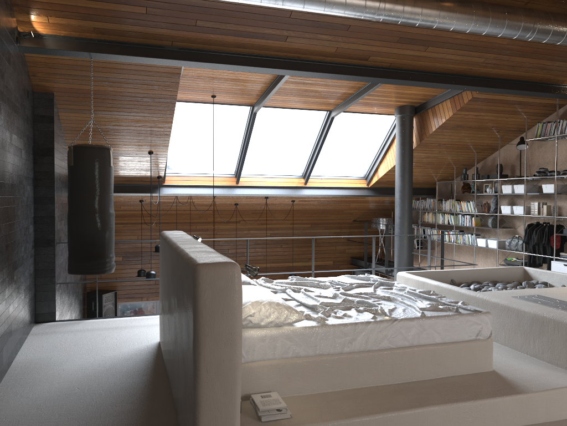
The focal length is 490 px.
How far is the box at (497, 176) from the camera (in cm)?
829.7
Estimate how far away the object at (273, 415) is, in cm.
285.4
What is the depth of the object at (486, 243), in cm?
854.0
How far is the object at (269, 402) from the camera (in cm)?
286.2
